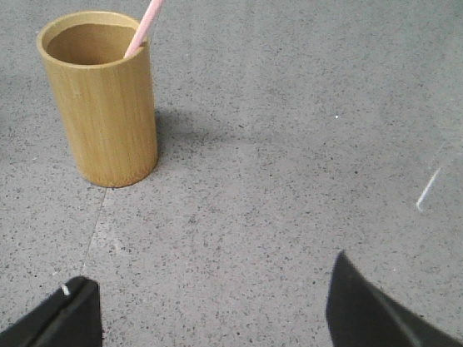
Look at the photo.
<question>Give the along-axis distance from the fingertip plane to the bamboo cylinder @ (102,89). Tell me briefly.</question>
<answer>Something like 20.9 cm.</answer>
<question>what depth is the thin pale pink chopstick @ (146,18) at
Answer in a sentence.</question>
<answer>It's roughly 28.7 cm from the lens.</answer>
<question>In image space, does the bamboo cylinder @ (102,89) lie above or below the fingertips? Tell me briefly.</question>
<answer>In the image, the bamboo cylinder @ (102,89) is above the fingertips.</answer>
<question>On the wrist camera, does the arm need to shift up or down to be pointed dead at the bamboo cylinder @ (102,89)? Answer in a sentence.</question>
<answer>The answer is up.</answer>
